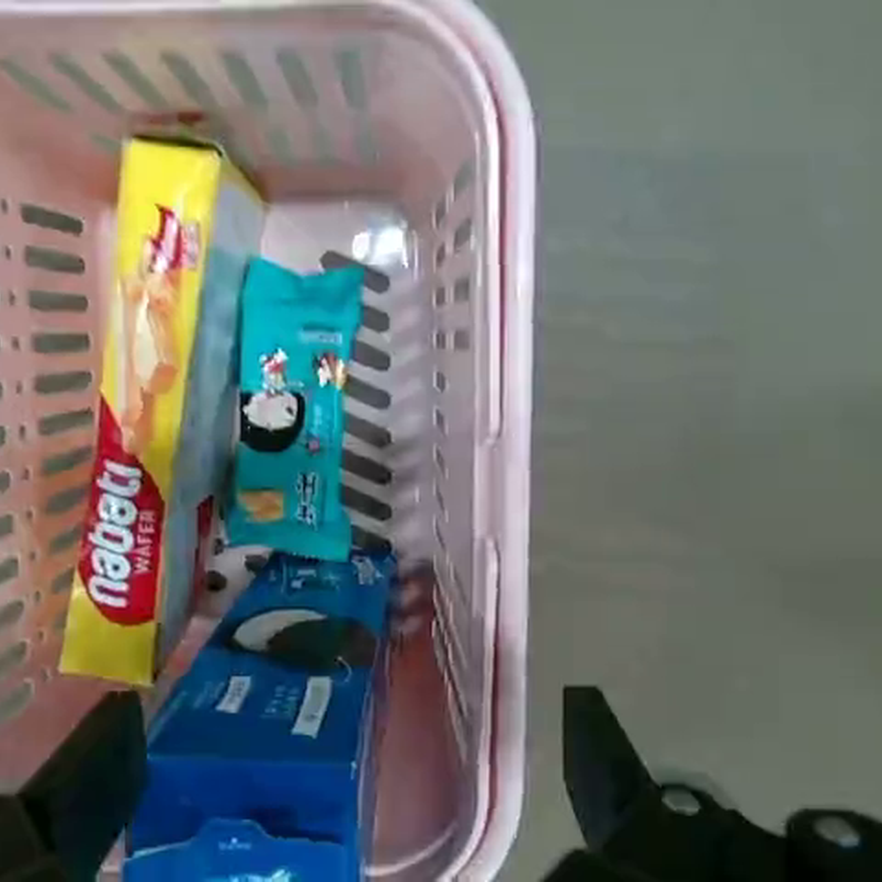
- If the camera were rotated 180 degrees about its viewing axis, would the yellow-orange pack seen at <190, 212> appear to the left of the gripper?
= no
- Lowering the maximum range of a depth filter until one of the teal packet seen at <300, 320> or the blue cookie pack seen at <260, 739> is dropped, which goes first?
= the teal packet
